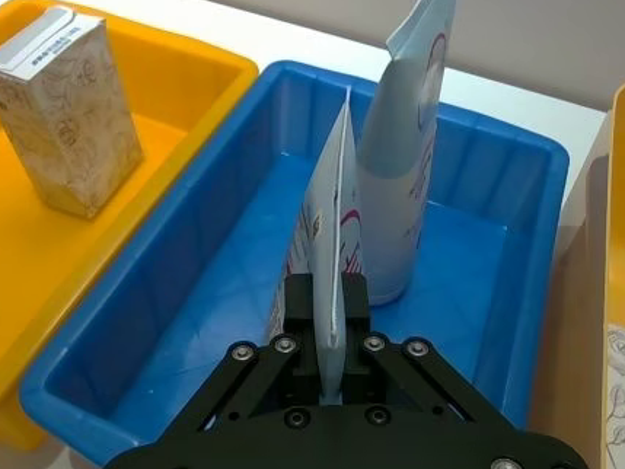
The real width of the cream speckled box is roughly 0.07 m.
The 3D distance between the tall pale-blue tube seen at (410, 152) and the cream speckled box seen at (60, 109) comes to 0.18 m.
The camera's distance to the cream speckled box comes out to 0.28 m.
